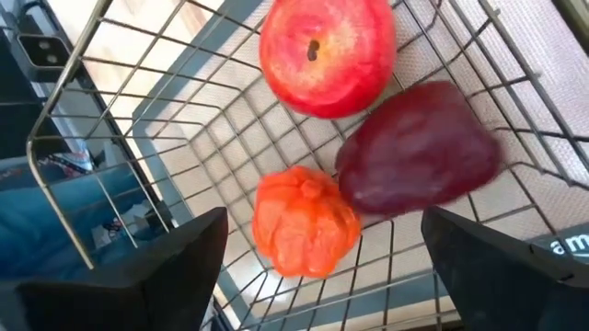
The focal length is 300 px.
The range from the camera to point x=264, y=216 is 18.7 cm.
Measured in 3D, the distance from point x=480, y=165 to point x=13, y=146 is 230.4 cm.
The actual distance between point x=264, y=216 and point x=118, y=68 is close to 27.0 cm.
